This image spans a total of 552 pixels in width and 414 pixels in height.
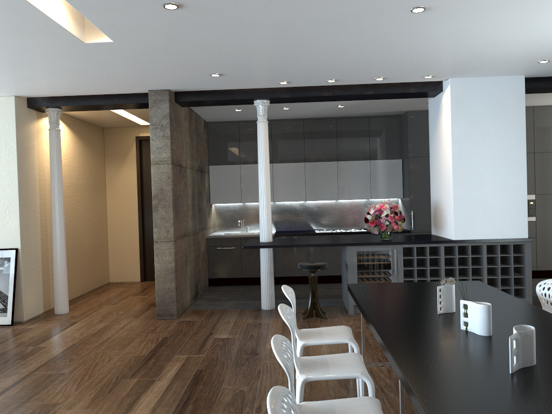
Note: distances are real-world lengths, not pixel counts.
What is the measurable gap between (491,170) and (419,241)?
1277mm

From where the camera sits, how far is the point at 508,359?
2297 millimetres

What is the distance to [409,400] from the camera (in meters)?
3.58

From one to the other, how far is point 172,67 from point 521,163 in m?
4.43

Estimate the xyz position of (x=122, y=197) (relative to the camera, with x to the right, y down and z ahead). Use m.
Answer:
(-2.96, -0.18, 9.22)

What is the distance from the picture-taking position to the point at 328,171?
347 inches

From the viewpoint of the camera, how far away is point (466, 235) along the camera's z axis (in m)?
6.10

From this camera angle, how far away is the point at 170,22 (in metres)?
3.89

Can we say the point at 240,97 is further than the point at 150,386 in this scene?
Yes

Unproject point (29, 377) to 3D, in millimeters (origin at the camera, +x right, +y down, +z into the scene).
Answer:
(-2216, 1531, 4305)

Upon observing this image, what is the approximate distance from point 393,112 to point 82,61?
5.47 meters

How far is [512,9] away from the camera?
3.84 meters

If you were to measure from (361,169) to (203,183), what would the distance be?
289 centimetres

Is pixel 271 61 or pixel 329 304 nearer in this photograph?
pixel 271 61

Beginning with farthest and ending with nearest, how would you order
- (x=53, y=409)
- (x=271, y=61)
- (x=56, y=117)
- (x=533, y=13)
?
1. (x=56, y=117)
2. (x=271, y=61)
3. (x=533, y=13)
4. (x=53, y=409)

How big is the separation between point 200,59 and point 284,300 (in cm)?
381

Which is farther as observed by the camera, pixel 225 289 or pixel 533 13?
pixel 225 289

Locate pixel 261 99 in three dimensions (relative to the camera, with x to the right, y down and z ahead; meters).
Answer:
(-0.20, -1.46, 6.54)

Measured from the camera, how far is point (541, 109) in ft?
27.0

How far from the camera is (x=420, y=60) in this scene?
17.1ft

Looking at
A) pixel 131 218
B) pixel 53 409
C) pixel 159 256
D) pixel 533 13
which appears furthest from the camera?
pixel 131 218

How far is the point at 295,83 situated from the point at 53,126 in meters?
3.46

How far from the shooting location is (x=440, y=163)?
655 cm
